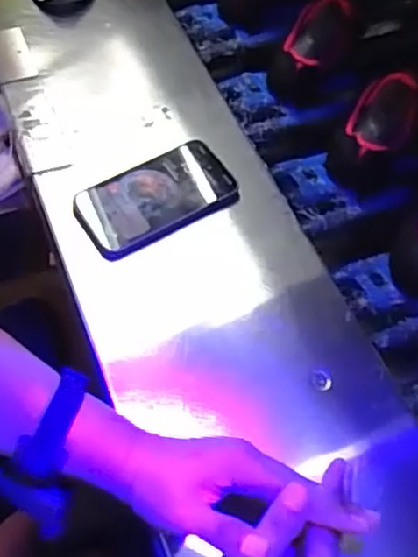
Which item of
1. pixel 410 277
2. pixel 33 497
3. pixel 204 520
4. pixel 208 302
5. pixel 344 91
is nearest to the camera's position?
pixel 204 520

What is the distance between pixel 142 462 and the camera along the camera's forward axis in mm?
479

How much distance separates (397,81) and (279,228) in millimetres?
223

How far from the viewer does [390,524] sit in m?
0.609

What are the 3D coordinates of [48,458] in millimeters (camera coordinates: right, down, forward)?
(-115, 127, 478)

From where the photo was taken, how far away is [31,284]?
32.86 inches

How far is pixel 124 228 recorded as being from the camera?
0.653 meters

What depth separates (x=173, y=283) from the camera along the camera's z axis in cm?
133.5

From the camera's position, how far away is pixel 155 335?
1349 millimetres

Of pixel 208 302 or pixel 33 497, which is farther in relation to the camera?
pixel 208 302

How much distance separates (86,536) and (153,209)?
30.10 inches

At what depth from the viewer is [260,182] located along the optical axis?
2.362 ft

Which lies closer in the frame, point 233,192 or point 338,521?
point 338,521

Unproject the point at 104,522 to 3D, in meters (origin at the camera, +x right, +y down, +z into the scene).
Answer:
(-0.187, 0.424, 1.204)

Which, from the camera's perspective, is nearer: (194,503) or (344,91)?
(194,503)

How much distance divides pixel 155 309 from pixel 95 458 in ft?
2.857

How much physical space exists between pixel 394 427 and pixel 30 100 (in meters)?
0.501

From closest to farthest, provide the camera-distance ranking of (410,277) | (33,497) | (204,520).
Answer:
1. (204,520)
2. (33,497)
3. (410,277)

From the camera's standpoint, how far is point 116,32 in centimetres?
81.8

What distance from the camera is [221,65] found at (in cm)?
87.7

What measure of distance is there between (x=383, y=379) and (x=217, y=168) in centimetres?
26.1

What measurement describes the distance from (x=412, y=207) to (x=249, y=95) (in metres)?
0.241

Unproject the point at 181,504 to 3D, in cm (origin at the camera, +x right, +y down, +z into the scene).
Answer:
(-1.9, 14.4, 44.7)
